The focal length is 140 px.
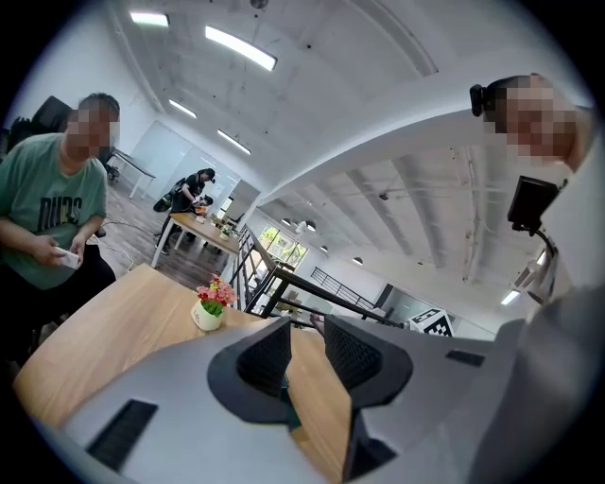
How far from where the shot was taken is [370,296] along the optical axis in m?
5.763

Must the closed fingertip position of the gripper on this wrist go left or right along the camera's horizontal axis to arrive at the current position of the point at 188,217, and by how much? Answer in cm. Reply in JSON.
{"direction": "left", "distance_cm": 166.5}

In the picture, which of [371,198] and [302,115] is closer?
[302,115]

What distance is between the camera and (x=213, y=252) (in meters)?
3.290

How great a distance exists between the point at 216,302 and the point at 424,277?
6872 millimetres

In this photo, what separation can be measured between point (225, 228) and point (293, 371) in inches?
75.60

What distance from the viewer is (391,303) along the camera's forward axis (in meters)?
5.615

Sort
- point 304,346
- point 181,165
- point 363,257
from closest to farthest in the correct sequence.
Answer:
point 304,346 < point 181,165 < point 363,257

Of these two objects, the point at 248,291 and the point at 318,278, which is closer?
the point at 248,291

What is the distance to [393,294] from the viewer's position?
5.773 m

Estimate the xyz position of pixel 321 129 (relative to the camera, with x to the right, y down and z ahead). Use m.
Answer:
(0.358, -2.472, 2.547)

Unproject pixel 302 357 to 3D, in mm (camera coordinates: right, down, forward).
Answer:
(-11, 582, 621)

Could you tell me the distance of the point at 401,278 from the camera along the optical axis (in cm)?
530.3

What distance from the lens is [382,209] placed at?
3.935 metres

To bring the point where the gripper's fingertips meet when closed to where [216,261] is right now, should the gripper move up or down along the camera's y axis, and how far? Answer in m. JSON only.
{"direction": "down", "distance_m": 0.326}

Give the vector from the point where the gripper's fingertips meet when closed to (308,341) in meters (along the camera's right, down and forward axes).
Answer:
(0.015, 0.567, 0.700)

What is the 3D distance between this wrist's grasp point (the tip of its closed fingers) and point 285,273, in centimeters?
103.7

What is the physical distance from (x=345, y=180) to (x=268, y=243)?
161.33 inches

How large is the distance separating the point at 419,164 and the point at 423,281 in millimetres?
4901

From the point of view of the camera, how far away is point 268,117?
2.878m

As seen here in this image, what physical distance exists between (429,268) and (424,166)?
4709 mm

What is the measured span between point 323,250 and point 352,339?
280.01 inches

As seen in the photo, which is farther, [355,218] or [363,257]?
[363,257]

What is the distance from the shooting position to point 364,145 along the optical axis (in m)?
0.922

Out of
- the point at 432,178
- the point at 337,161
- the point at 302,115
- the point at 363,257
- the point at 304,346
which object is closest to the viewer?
the point at 304,346

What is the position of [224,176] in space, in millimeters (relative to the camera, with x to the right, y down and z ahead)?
(-2752, -2345, 4235)

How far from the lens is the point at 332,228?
694.0 centimetres
